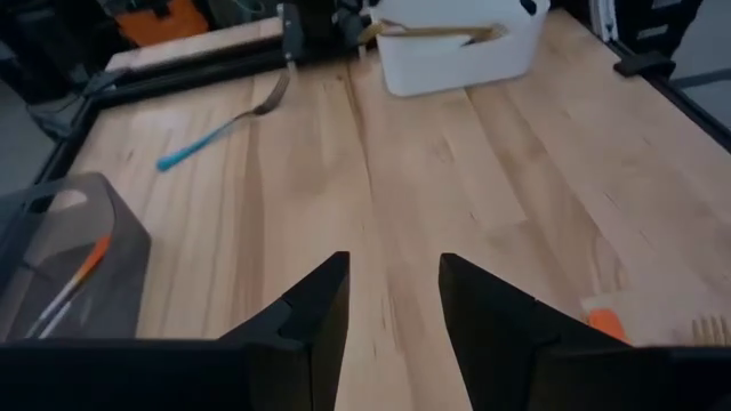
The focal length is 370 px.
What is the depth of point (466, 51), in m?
0.42
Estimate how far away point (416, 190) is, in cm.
37.3
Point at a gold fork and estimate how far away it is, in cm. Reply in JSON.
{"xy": [712, 335], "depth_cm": 24.0}
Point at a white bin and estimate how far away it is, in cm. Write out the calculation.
Position in the image: (430, 64)
Opposite edges: (379, 47), (535, 47)
Size in the image = 535 - 379 = 156 px
Physical size ≈ 18.3 cm
Distance = focal length * physical size / size in the image = 370 * 18.3 / 156 = 43.4 cm
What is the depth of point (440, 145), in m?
0.41
